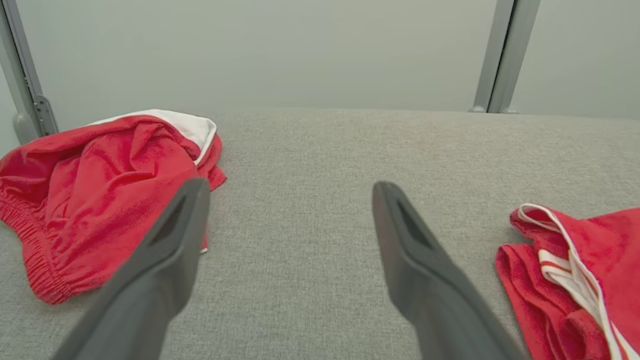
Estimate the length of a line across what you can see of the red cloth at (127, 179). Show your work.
True span ≈ 17.6 cm
Edge pixels: (20, 238), (214, 132)
Apparent span = √((214 - 20)² + (238 - 132)²) = 221 px
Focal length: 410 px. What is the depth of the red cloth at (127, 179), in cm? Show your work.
Distance = focal length × true span / apparent span = 410 × 17.6 / 221 = 32.7 cm
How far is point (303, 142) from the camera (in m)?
0.427
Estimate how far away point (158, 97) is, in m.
0.913
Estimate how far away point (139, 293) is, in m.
0.070
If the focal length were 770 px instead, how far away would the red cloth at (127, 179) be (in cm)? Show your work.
Distance = focal length × true span / apparent span = 770 × 17.6 / 221 = 61.3 cm
